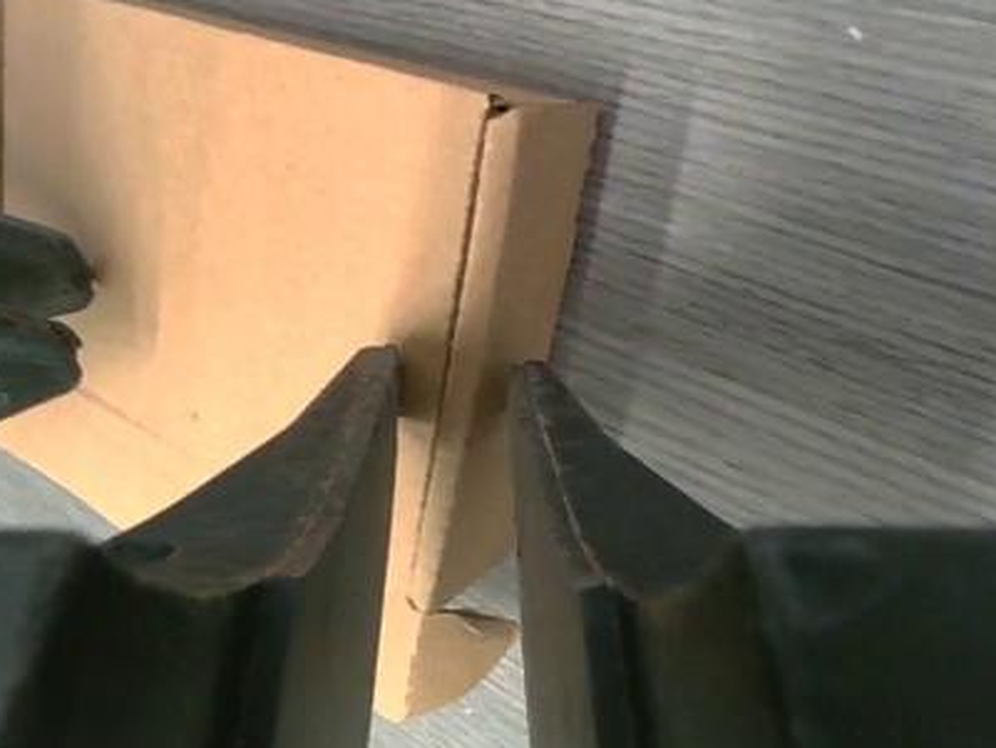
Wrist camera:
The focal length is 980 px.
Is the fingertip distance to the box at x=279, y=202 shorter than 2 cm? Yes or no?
No
